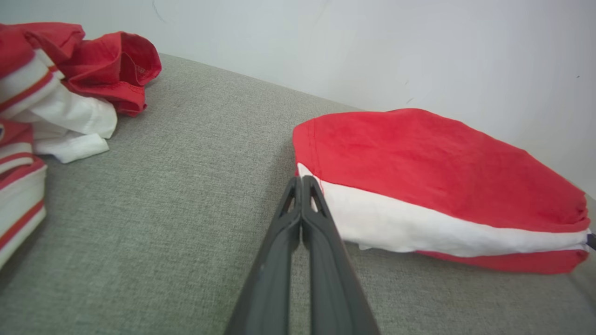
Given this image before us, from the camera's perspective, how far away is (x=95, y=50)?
15.4 centimetres

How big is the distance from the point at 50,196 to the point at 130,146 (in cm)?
5.5

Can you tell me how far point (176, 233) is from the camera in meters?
0.12

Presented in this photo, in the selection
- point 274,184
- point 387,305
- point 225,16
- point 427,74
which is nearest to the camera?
point 387,305

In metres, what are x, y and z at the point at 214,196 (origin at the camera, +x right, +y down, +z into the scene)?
(-0.054, 0.012, 0.149)

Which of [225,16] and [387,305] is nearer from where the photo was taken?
[387,305]

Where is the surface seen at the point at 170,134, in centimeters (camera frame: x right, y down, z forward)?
(-10.2, -3.5, 17.9)

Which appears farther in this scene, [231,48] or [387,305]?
[231,48]

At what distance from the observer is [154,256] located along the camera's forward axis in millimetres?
114

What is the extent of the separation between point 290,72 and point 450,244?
1.485 ft

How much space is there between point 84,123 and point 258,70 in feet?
1.28

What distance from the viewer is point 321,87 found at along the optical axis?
19.85 inches

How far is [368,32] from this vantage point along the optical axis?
0.44 m

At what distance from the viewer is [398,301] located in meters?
0.13

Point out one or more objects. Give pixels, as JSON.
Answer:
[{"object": "shorts", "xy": [442, 167]}]

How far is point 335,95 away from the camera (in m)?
0.52

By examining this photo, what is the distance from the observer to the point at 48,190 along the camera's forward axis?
12.0cm

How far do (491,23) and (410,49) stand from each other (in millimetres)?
171
